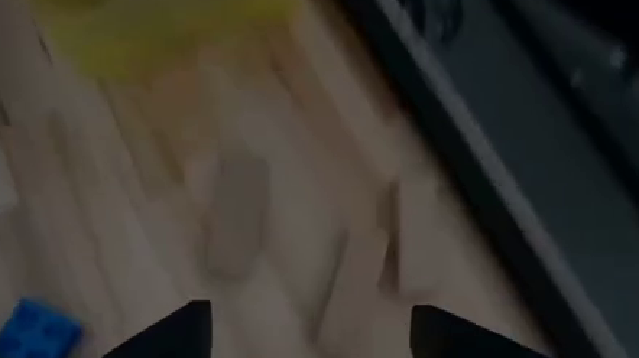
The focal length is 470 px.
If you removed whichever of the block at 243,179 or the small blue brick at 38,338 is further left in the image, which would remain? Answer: the block
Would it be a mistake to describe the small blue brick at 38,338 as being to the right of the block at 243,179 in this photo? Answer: yes
